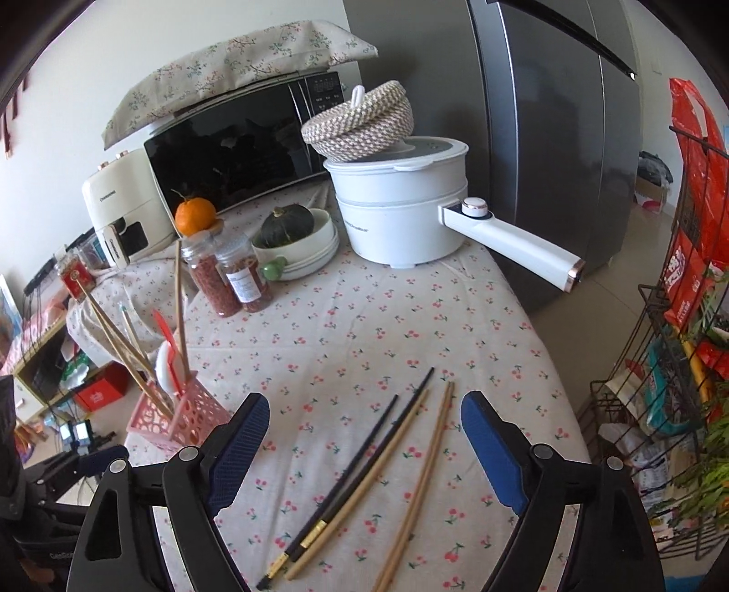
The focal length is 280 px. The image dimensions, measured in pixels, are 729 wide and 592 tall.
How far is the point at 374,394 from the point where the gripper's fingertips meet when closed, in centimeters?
17.3

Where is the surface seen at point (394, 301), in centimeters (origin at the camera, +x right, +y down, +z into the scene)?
(4.0, -2.7, 39.8)

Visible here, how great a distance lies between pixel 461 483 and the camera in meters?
0.21

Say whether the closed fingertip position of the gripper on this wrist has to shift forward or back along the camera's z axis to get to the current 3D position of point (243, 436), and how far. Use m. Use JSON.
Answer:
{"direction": "back", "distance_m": 0.043}

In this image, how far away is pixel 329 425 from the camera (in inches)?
10.93

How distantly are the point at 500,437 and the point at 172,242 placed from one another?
0.79 m

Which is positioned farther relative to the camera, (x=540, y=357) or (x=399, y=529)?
(x=540, y=357)

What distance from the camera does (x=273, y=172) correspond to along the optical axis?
1.746 feet

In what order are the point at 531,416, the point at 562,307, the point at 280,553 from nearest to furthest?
the point at 280,553, the point at 531,416, the point at 562,307

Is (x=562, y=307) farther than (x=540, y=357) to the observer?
Yes

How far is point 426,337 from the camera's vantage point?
1.119ft

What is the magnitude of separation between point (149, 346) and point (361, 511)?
725 mm

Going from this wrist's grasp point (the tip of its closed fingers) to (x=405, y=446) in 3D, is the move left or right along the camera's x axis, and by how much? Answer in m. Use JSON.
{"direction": "right", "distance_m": 0.036}

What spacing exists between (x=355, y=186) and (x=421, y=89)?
0.38 meters

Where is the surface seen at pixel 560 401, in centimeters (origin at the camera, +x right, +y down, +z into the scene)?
(20.2, 8.4, 23.3)

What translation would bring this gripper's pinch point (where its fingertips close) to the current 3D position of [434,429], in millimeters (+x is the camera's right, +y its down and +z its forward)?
(64, 68, 121)

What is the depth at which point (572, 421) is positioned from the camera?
0.21 meters

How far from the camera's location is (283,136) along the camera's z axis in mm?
487

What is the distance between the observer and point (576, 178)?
1.475 feet

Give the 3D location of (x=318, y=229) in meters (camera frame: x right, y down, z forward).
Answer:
(-0.085, -0.162, 0.476)

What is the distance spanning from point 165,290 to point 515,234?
2.365 feet

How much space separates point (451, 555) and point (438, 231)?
1.305 ft

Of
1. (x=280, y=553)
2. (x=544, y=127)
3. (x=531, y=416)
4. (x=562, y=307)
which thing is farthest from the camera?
(x=562, y=307)

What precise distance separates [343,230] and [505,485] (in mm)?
574

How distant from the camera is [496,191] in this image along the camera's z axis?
459 millimetres

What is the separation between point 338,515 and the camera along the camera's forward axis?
201mm

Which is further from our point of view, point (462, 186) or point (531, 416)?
point (462, 186)
